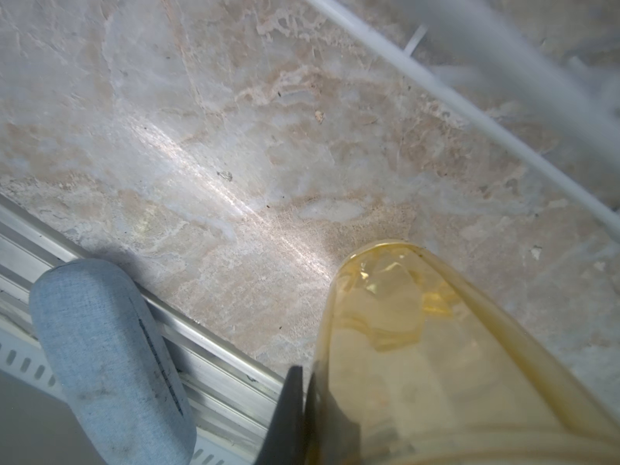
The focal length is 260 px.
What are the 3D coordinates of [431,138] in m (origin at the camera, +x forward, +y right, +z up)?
(0.140, 0.065, 0.047)

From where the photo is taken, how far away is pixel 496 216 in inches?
6.06

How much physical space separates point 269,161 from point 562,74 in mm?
152

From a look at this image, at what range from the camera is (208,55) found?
5.07 inches

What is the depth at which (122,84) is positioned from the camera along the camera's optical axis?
13.4 centimetres

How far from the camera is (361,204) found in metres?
0.15

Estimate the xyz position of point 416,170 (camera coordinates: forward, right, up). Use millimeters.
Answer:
(146, 59, 32)

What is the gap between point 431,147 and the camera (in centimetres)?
14.1

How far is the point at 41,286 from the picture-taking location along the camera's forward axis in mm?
150

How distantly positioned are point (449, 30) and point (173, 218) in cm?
17.3

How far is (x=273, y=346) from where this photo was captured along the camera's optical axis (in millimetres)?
192

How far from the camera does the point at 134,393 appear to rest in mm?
159

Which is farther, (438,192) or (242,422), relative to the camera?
(242,422)

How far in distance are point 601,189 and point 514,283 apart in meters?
0.07

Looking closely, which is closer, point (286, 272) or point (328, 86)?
point (328, 86)

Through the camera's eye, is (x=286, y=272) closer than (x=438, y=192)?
No

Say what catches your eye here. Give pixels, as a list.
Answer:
- yellow tumbler (420, 341)

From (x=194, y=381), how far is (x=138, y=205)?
13.7 centimetres
